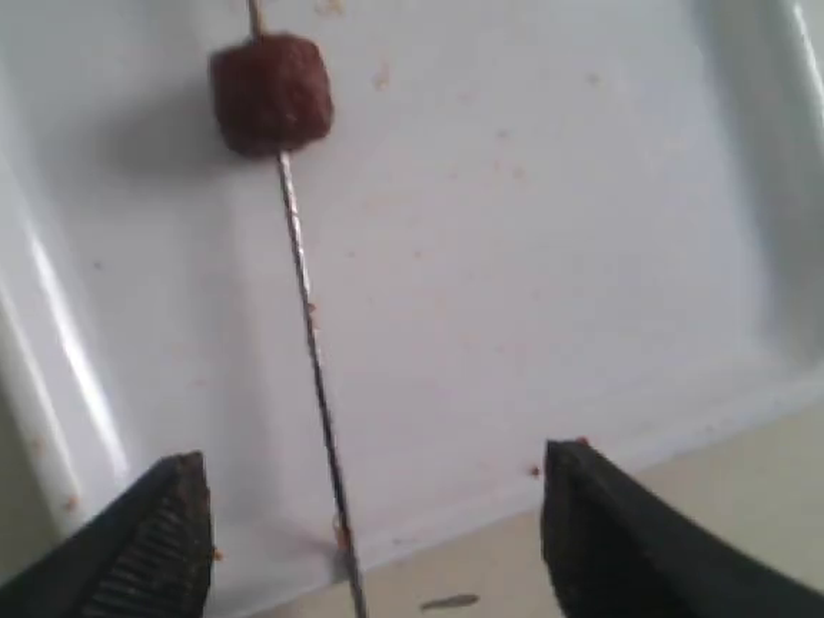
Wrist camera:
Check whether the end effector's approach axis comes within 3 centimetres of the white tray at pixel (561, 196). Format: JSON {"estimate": false}
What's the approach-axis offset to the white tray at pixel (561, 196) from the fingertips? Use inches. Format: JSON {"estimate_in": 2.5}
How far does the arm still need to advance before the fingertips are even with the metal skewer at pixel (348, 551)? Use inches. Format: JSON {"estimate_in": 1.0}
